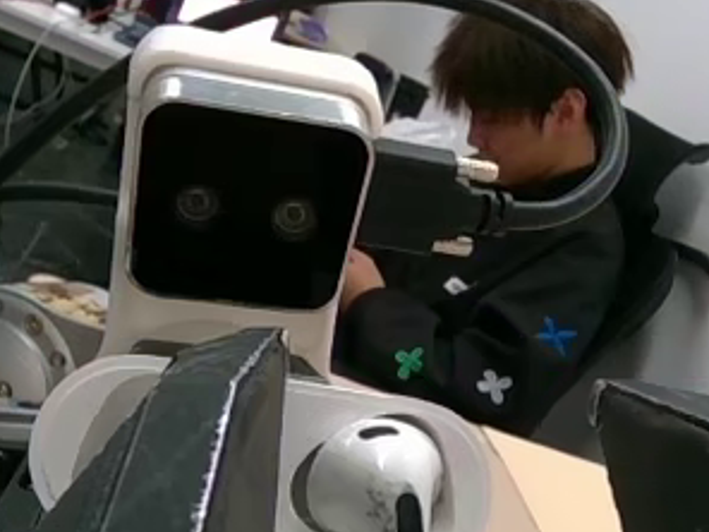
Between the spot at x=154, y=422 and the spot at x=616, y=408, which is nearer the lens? the spot at x=154, y=422
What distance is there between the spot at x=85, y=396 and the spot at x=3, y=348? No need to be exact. 5 inches
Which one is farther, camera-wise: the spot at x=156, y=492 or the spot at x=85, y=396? the spot at x=85, y=396
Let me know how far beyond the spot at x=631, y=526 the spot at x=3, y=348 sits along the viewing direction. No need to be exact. 6 inches
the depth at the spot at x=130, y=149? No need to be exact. 7 inches
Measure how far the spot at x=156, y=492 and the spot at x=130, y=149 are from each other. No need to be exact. 4 inches
